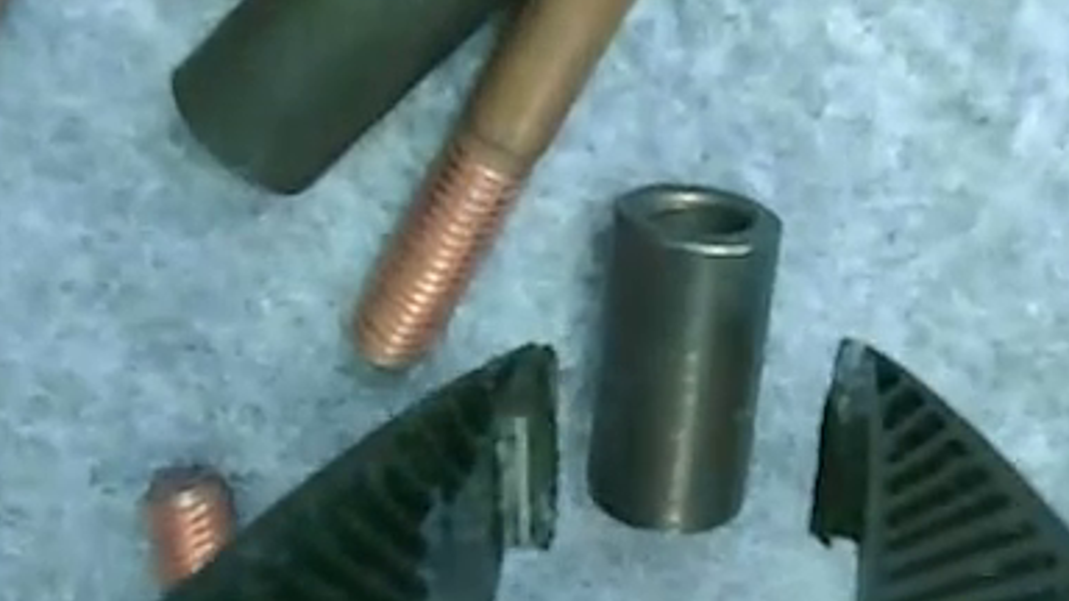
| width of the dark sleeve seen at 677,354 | 0.7 inches |
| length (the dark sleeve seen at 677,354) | 1.4 inches |
